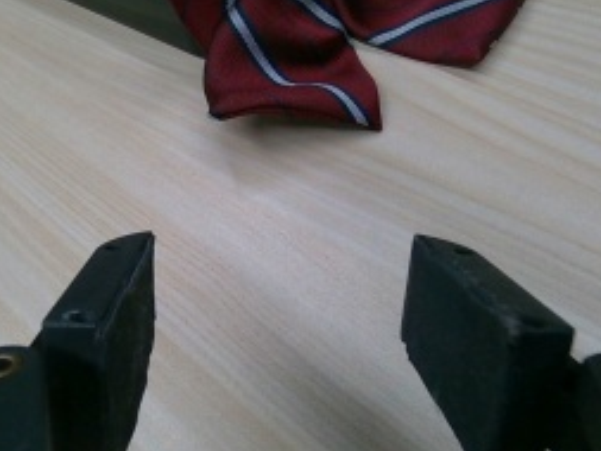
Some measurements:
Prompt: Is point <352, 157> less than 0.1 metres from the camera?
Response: no

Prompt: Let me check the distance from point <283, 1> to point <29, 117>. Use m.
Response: approximately 0.117 metres

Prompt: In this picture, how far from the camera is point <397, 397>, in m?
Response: approximately 0.141 metres

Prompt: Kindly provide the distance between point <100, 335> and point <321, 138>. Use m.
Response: approximately 0.135 metres

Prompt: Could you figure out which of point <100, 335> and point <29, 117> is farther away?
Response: point <29, 117>

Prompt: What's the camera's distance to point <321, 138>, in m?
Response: approximately 0.188 metres

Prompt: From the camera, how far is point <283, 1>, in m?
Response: approximately 0.194 metres

